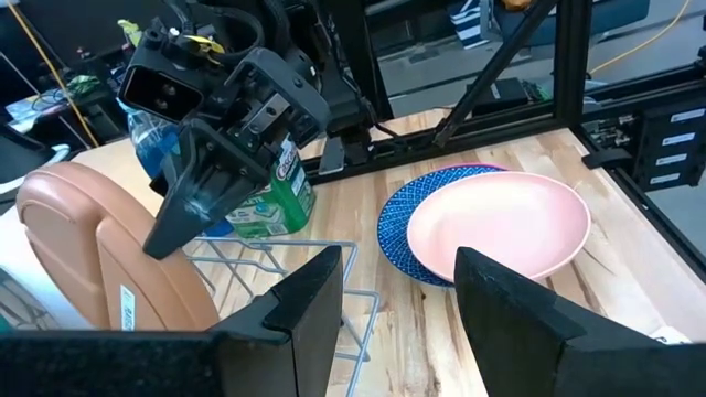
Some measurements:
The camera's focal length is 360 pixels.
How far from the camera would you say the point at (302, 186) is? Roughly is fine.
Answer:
Approximately 61 cm
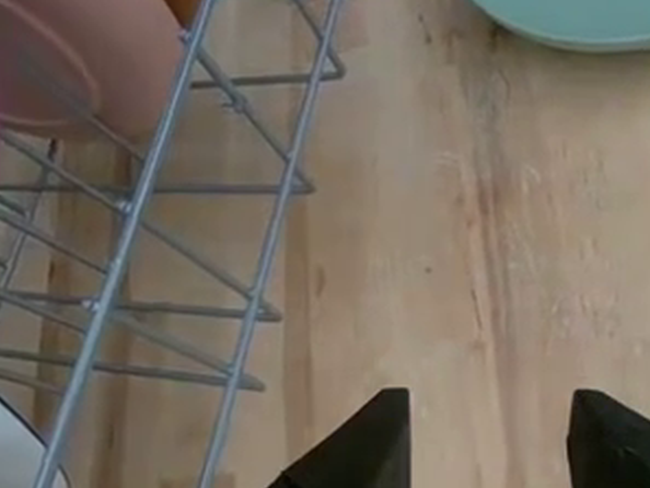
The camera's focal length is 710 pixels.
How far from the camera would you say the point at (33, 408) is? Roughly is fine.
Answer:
Approximately 42 cm
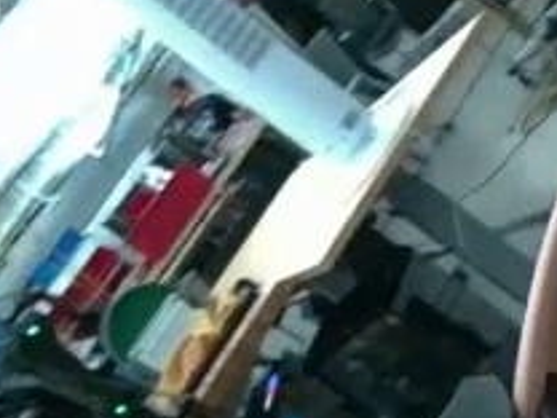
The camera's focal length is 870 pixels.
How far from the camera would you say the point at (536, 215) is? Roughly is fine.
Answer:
Approximately 310 cm
